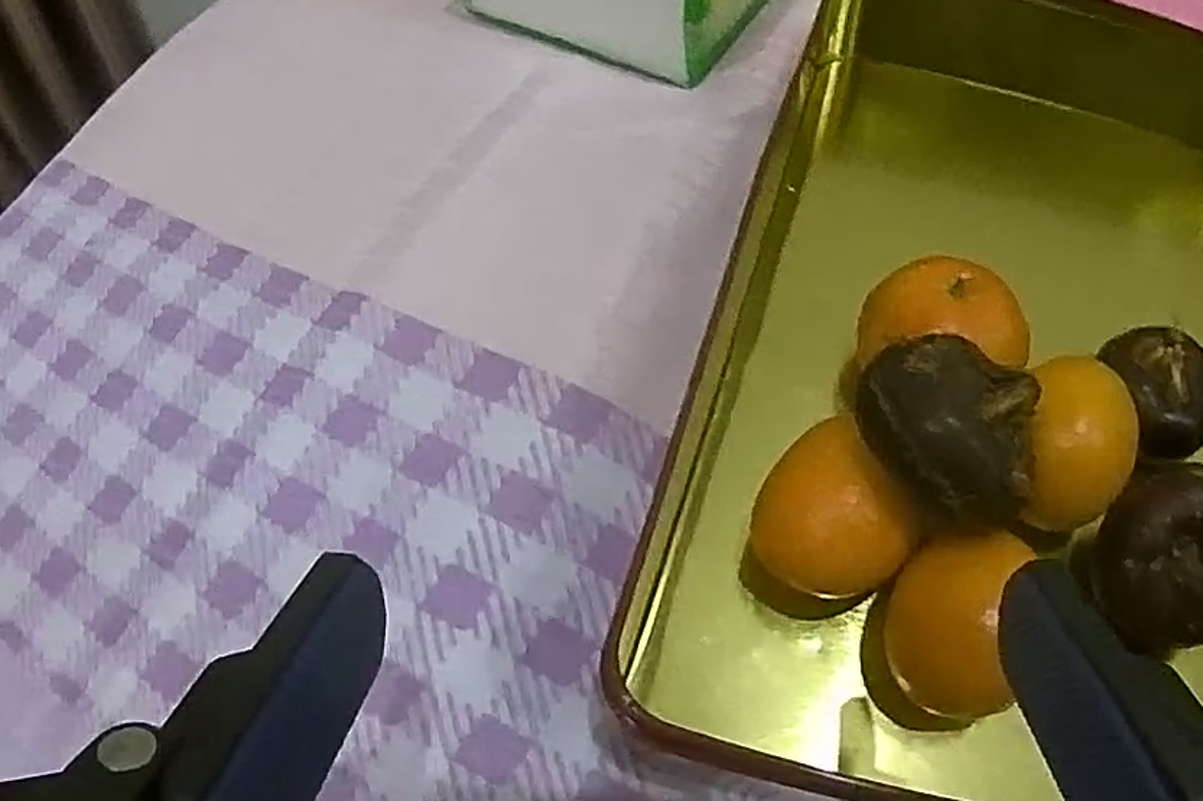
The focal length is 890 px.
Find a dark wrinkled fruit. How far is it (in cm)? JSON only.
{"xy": [945, 417], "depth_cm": 16.0}
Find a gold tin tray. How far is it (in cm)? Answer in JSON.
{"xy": [1130, 163], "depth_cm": 27.3}
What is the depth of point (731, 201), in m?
0.259
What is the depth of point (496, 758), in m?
0.169
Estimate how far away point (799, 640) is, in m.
0.186
